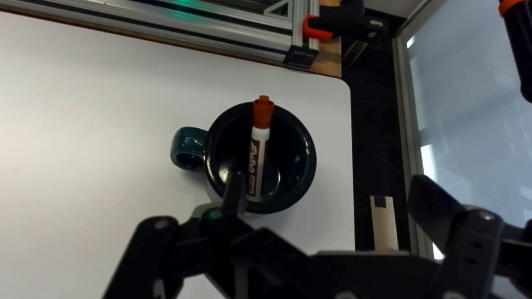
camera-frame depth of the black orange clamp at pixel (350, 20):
37.9 cm
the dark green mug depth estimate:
31.2 cm
